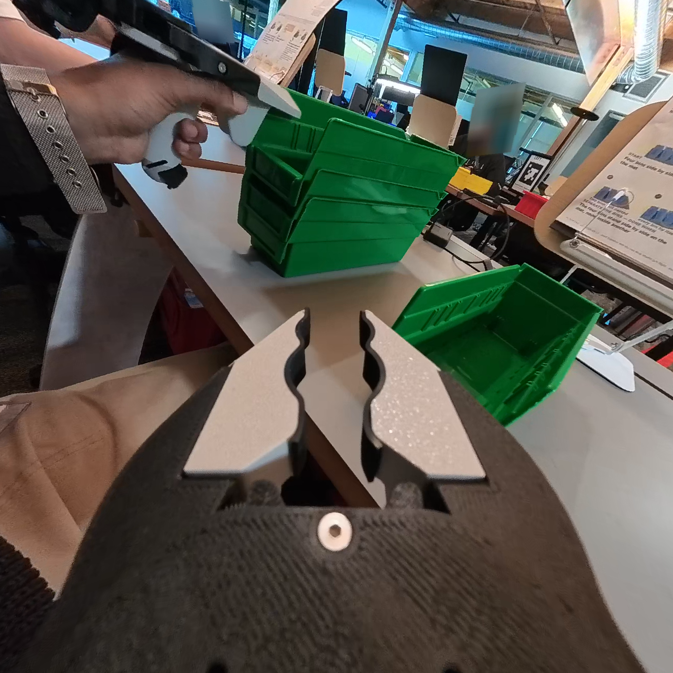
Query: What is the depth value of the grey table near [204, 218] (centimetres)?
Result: approximately 38.5 centimetres
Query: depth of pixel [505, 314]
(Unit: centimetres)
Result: approximately 41.3 centimetres
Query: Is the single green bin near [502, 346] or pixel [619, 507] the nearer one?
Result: pixel [619, 507]
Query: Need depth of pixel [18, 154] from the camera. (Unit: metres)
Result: approximately 0.183 metres
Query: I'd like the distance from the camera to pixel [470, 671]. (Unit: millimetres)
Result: approximately 37 millimetres
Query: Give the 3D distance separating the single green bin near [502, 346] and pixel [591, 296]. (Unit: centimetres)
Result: approximately 490.1 centimetres
